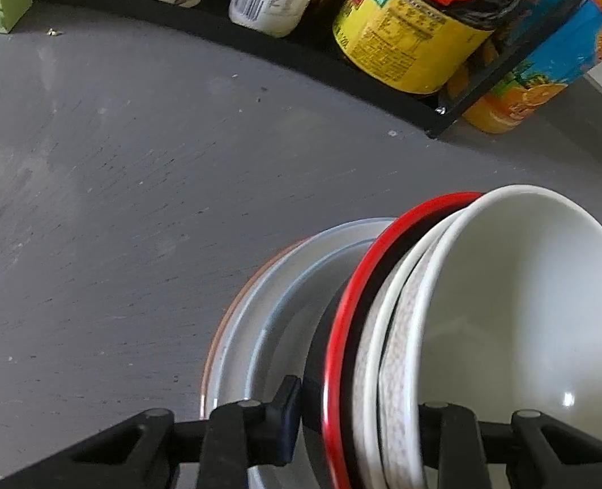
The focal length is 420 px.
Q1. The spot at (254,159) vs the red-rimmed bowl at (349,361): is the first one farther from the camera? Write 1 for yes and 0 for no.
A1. 1

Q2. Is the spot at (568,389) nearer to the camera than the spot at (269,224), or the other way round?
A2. spot at (568,389)

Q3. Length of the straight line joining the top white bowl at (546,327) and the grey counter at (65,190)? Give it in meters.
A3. 0.263

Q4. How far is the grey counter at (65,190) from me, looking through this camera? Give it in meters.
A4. 0.212

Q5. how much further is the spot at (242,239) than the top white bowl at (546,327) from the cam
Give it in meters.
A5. 0.066

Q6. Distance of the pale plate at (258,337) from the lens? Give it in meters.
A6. 0.174

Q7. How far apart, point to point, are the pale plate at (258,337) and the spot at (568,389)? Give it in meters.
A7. 0.148

